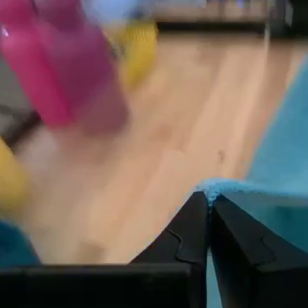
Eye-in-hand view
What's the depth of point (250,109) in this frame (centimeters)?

39.8

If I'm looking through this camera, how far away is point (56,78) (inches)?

15.7

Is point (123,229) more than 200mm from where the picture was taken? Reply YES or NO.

YES.

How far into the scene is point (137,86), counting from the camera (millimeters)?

504

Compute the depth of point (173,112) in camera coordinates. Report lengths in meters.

0.429

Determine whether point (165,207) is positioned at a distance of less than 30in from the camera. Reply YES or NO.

YES.

